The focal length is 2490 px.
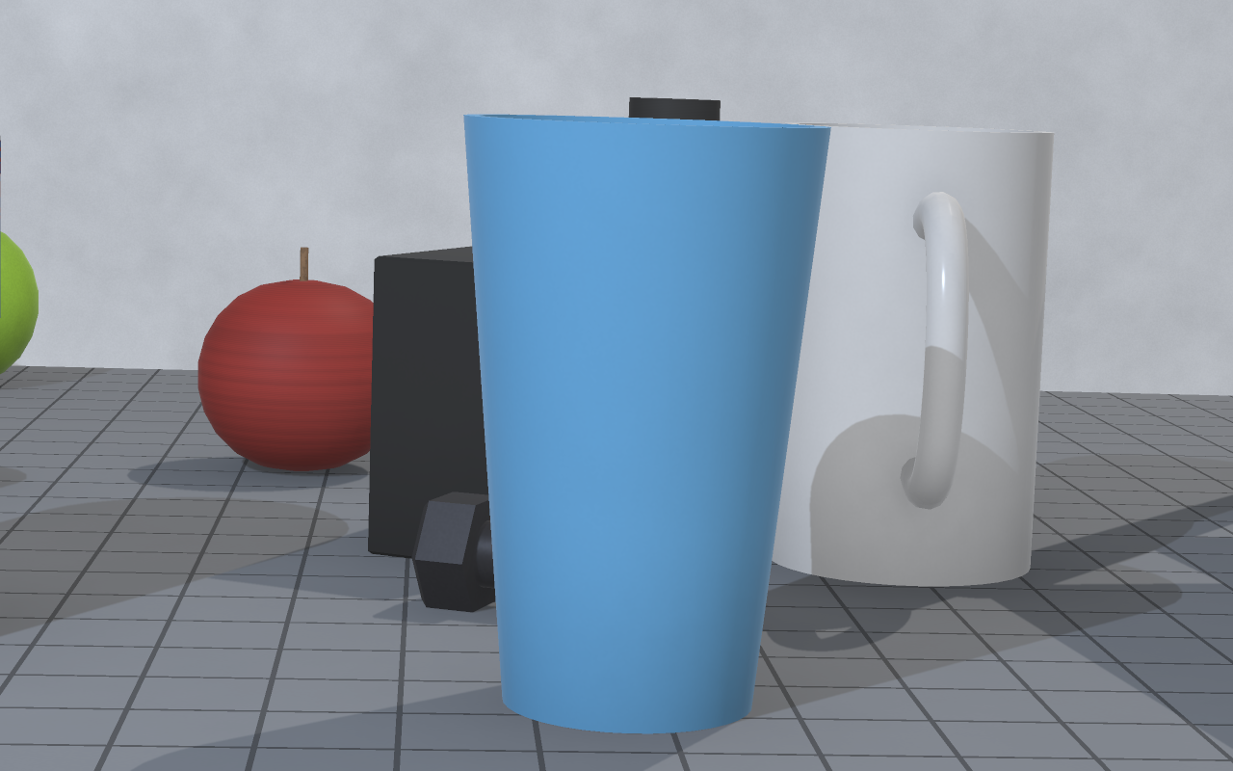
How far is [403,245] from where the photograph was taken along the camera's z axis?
1.208 metres

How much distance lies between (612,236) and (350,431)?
1.001ft

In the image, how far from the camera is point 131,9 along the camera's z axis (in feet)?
3.887

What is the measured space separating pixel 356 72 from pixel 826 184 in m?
0.614

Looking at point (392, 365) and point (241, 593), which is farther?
point (392, 365)

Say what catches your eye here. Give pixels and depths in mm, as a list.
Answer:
- mug (874,358): 614 mm

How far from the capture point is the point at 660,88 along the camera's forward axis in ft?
3.962

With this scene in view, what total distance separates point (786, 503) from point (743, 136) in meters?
0.201

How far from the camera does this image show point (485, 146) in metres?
0.464

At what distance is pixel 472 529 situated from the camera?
56.7cm

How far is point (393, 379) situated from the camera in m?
0.628

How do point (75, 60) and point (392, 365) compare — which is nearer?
point (392, 365)

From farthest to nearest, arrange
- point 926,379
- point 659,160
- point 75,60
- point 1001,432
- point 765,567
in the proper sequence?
point 75,60, point 1001,432, point 926,379, point 765,567, point 659,160

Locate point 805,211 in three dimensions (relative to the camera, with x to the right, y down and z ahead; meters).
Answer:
(0.036, -0.033, 0.467)

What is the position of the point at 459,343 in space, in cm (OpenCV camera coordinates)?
(-3.9, -1.0, 61.9)

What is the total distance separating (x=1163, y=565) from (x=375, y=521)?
20.8 cm

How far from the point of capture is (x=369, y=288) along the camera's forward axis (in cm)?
121.0

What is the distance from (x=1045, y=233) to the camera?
63.0 cm
